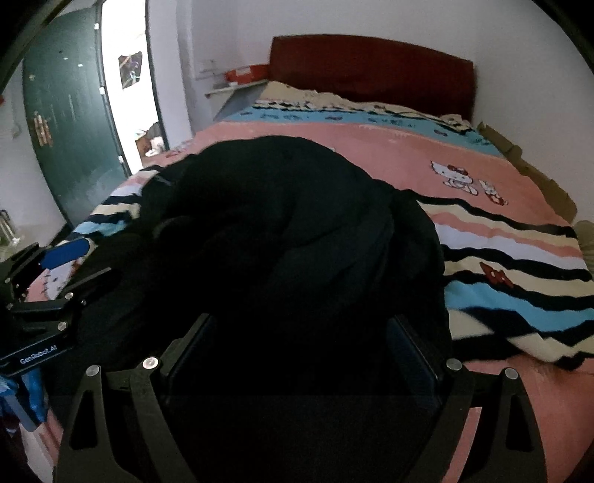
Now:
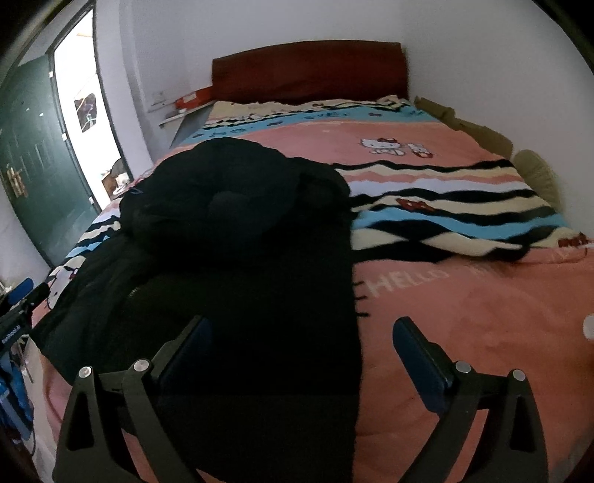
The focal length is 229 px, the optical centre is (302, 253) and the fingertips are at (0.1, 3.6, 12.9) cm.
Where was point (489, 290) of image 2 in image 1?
[542, 401]
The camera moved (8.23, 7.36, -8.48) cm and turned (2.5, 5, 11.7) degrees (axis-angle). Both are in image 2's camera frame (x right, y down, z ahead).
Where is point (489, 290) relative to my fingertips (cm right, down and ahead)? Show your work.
Same point in image 1: (542, 401)
Lens distortion: too large to triangulate
Depth ≈ 19.8 cm
Right of the camera ≈ 21.7 cm
Down from the camera ≈ 4.4 cm
From the fingertips = (right, down, depth) − fingertips = (21.7, 4.4, 19.8) − (0.1, 3.6, 12.9) = (21.6, 0.8, 6.9) cm
Would closing now pinch that exact spot? no
